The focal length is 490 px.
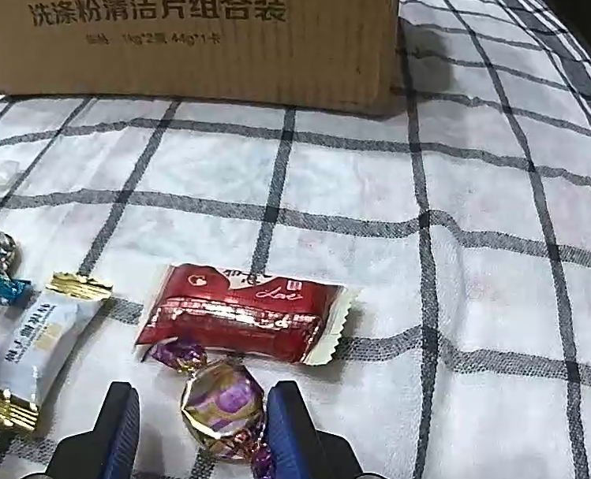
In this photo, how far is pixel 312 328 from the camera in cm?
13.1

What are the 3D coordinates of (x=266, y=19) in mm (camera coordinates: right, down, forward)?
(-10, -97, 199)

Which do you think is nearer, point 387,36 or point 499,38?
point 387,36

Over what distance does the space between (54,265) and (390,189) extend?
0.136 meters

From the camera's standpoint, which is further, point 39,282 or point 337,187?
point 337,187

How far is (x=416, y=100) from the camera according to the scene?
247 mm

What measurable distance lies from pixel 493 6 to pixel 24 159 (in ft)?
1.303

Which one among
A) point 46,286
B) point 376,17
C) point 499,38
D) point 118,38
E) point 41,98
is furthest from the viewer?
point 499,38

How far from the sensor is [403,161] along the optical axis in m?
0.210

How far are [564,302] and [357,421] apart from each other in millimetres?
92

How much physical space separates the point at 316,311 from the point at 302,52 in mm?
129

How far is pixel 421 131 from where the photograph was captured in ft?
0.742

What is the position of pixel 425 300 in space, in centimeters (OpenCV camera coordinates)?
(4.3, 1.9, 15.5)

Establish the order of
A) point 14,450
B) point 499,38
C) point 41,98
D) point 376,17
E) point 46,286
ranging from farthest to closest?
point 499,38, point 41,98, point 376,17, point 46,286, point 14,450

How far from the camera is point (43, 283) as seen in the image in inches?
6.24

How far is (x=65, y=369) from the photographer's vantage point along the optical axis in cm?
13.5

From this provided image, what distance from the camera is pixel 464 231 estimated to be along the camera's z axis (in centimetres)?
18.1

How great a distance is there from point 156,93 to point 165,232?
0.100 metres

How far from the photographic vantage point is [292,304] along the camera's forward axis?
0.135m

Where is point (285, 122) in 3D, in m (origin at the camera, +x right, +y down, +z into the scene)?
(-0.004, -0.056, 0.229)

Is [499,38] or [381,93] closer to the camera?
[381,93]

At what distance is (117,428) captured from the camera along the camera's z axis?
91 mm

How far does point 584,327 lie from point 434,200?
7.8 cm
